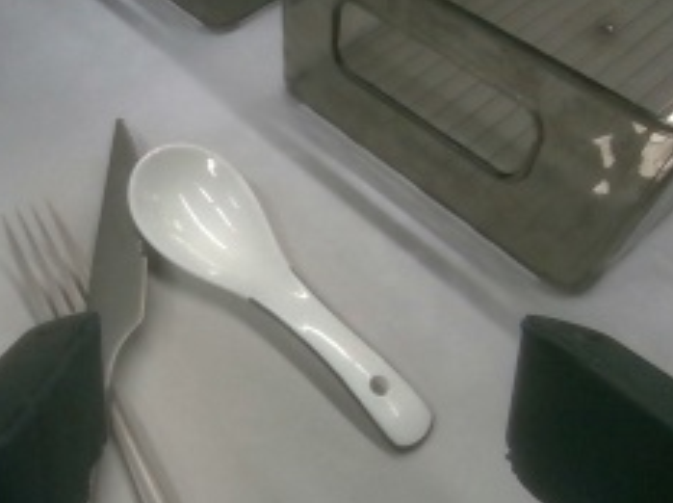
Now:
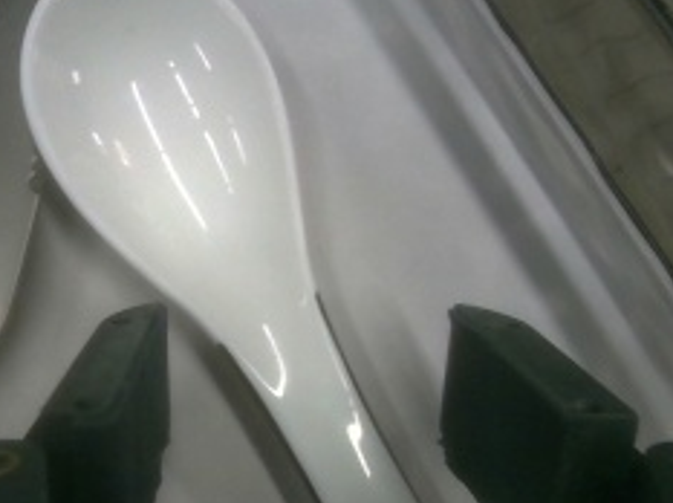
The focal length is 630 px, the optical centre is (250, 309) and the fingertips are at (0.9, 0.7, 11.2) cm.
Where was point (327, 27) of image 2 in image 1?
[267, 162]
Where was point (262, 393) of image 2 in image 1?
[275, 313]
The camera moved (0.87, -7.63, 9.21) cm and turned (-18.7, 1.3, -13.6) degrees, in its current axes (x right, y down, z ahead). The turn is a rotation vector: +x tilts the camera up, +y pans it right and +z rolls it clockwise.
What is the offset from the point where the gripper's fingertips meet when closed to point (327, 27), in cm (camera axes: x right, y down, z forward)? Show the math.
Same point in image 1: (267, 162)
Lens distortion: small
Corrected for the turn = (267, 162) rotated by (18.7, -1.3, 13.6) degrees = (320, -71)
Parallax in y = -71 - 27 = -98 px
Pixels from centre = -71 - 309 = -380 px
Depth = (focal length * move down - pixels from centre * move ahead) / parallax = (630 * (-7.63) - (-380) * 9.21) / (-98) = (-4806.9 - (-3499.8)) / (-98) = -1307.1 / (-98) = 13.3 cm
Right of the camera = (x - centre x) * depth / focal length = (327 - 250) * 13.3 / 630 = 1.6 cm
Down from the camera = (y - centre y) * depth / focal length = (27 - 309) * 13.3 / 630 = -6.0 cm
Offset = (right, down, depth) - fingertips = (1.6, -6.0, 13.3) - (0.9, 0.7, 11.2) = (0.7, -6.7, 2.1) cm
Would the fingertips close on that exact spot? no
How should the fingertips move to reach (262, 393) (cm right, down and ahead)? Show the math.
Same point in image 1: (275, 313)
Lens distortion: small
Corrected for the turn = (275, 313) rotated by (18.7, -1.3, 13.6) degrees = (285, 107)
Parallax in y = 107 - 393 = -286 px
Pixels from centre = 107 - 309 = -202 px
Depth = (focal length * move down - pixels from centre * move ahead) / parallax = (630 * (-7.63) - (-202) * 9.21) / (-286) = (-4806.9 - (-1860.42)) / (-286) = -2946.48 / (-286) = 10.3 cm
Right of the camera = (x - centre x) * depth / focal length = (262 - 250) * 10.3 / 630 = 0.2 cm
Down from the camera = (y - centre y) * depth / focal length = (393 - 309) * 10.3 / 630 = 1.4 cm
Offset = (right, down, depth) - fingertips = (0.2, 1.4, 10.3) - (0.9, 0.7, 11.2) = (-0.7, 0.7, -0.9) cm
Would the fingertips close on that exact spot? yes
